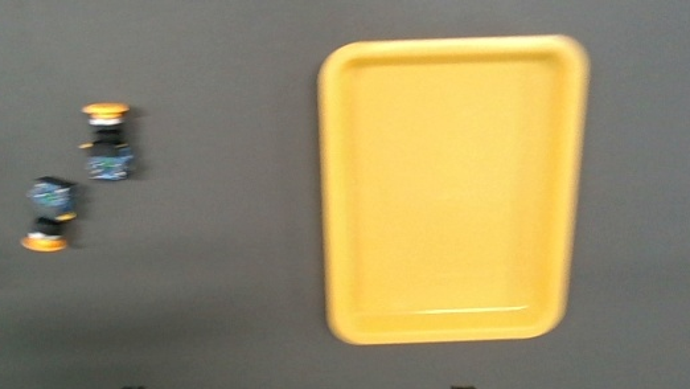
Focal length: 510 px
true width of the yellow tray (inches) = 10.8
